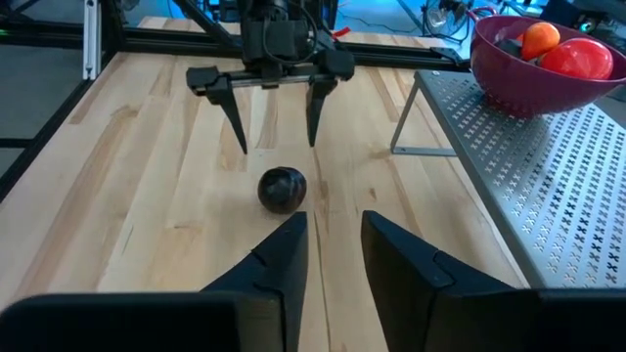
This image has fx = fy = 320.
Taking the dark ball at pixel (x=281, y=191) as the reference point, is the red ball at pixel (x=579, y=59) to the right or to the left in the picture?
right
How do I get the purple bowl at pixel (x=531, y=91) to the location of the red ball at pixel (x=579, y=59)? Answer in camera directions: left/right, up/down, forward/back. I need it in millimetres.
right: 33, up: 25 and back: 16
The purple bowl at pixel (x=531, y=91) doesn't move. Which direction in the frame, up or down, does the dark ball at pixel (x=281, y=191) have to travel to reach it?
up
